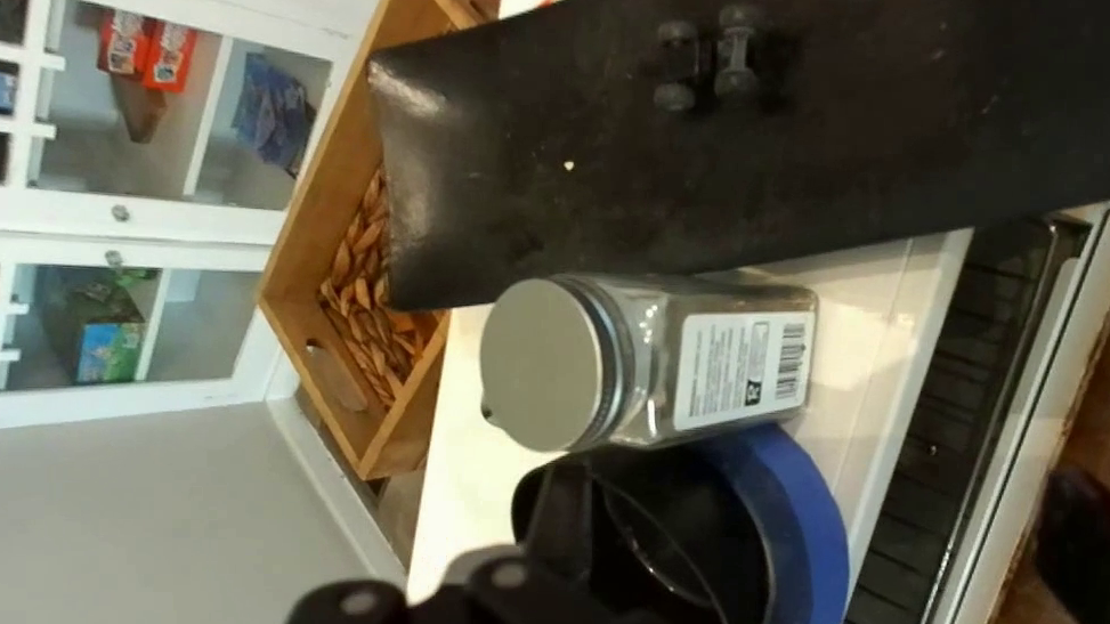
(1) is the jar at (643, 362) thinner than 30 millimetres across
Write 1 for yes and 0 for no.
Solution: 0
